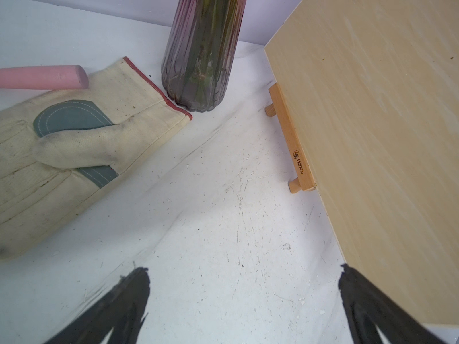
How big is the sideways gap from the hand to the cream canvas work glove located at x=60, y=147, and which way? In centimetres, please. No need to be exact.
left by 20
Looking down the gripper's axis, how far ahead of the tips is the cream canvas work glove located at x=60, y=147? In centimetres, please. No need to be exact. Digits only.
13
